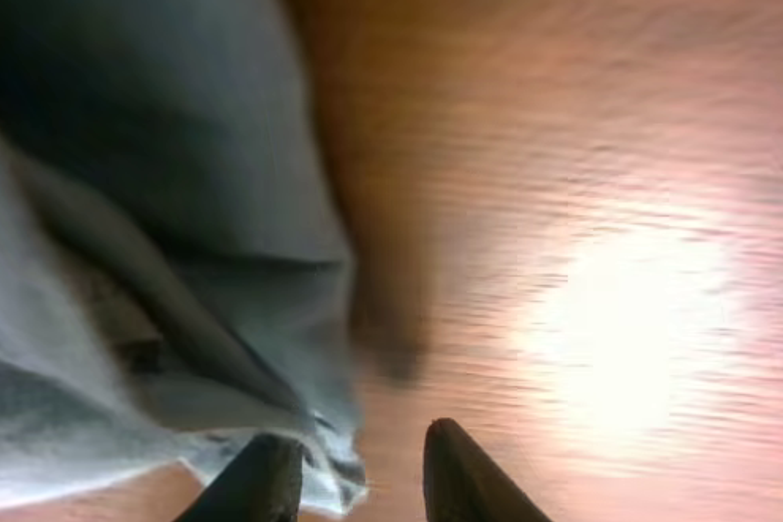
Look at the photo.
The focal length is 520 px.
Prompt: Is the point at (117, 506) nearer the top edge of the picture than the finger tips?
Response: No

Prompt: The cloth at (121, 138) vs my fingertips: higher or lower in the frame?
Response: Higher

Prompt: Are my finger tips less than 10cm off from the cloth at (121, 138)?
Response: Yes

